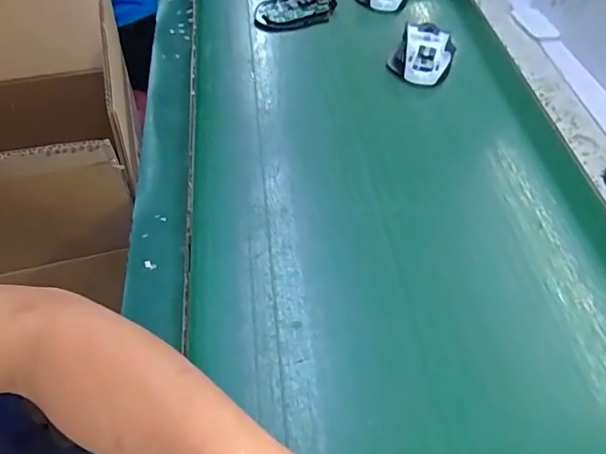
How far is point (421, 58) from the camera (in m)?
0.57
